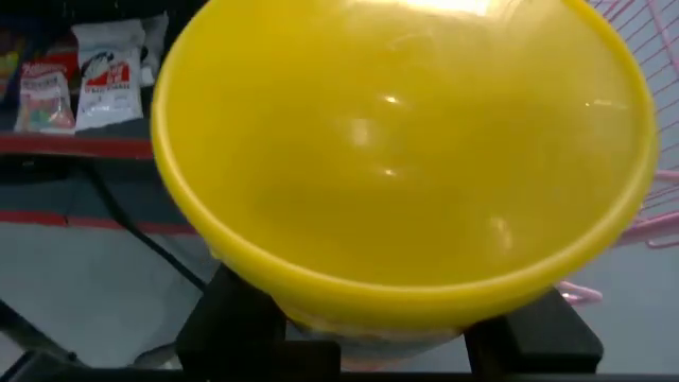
How far back from the lens is point (x=117, y=294)? Tell me briefly.

From the viewpoint of this photo, point (x=117, y=294) is 41.3 inches away.

How far back from the lens is point (x=192, y=295)? Tell me briefly.

From the viewpoint of this photo, point (x=192, y=295) is 40.7 inches away.

How far back from the lens is point (x=619, y=267)? Tell me briefly.

From the viewpoint of this photo, point (x=619, y=267) is 40.9 inches away.

How far back from the lens is point (x=620, y=298)? Tell me briefly.

From the viewpoint of this photo, point (x=620, y=298) is 39.6 inches away.

How far back from the lens is point (x=149, y=304)? Tell me briefly.

From the viewpoint of this photo, point (x=149, y=304) is 40.8 inches away.

How far back from the lens is point (x=87, y=327)? Tell me briefly.

From the viewpoint of this photo, point (x=87, y=327) is 40.8 inches away.

Let me know the depth of point (x=123, y=74). Tell me briefly.

Point (x=123, y=74) appears at a camera distance of 26.3 inches.

Please estimate how far point (x=123, y=74) lies from point (x=619, y=267). Tell me briefly.

Measured in 3D, the distance from point (x=123, y=74) to point (x=619, y=267) is 54.5 inches.

